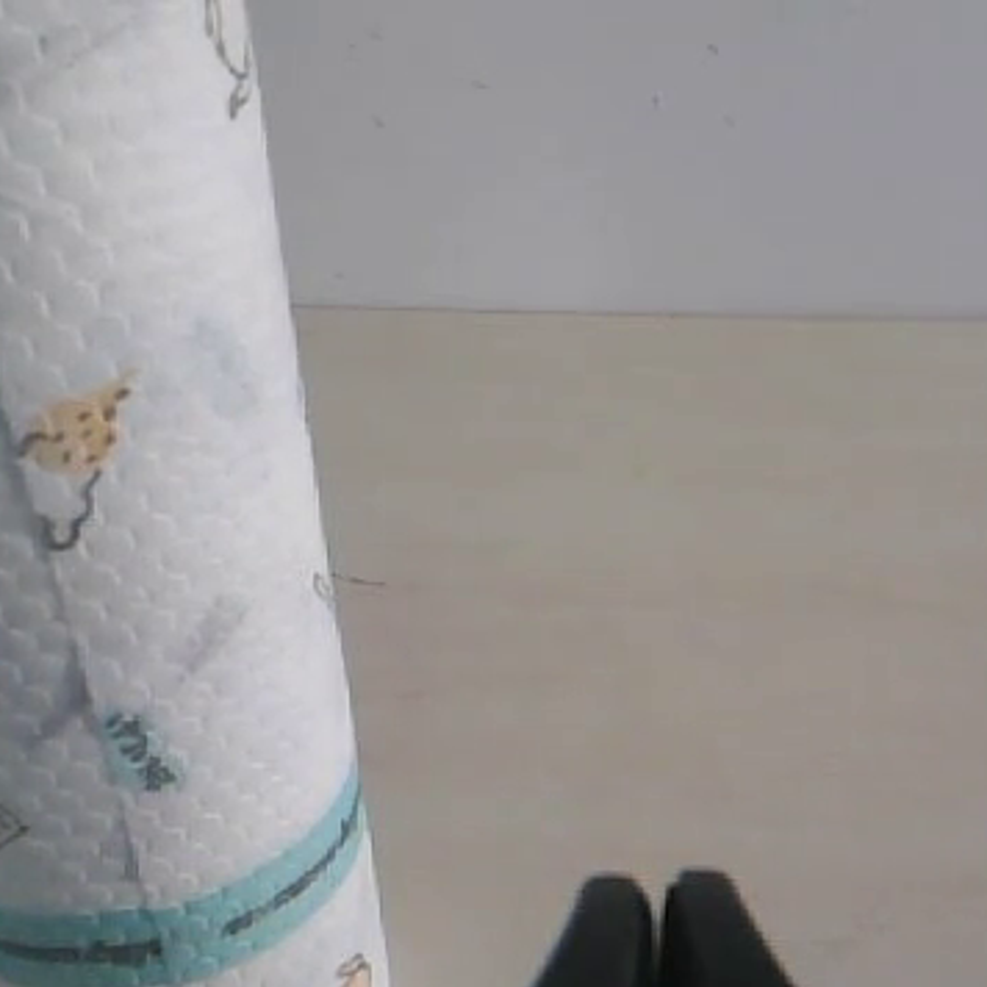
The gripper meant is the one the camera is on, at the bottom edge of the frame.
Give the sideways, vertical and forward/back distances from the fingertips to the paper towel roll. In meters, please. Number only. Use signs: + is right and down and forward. (-0.089, -0.019, +0.095)
